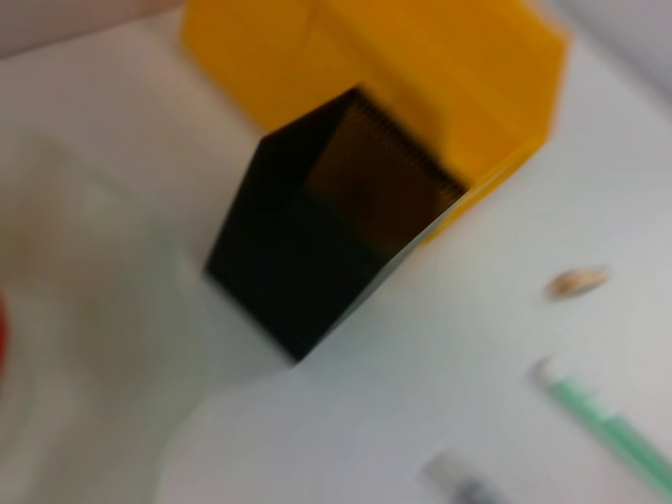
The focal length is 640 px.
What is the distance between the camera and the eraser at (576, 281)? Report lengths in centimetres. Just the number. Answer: 42
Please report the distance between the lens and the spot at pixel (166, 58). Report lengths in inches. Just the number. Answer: 16
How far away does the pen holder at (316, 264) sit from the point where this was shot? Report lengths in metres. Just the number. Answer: 0.28
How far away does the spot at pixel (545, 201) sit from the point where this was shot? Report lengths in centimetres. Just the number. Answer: 48
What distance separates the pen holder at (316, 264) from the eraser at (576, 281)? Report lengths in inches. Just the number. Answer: 8
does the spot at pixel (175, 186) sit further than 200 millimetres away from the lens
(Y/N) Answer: Y
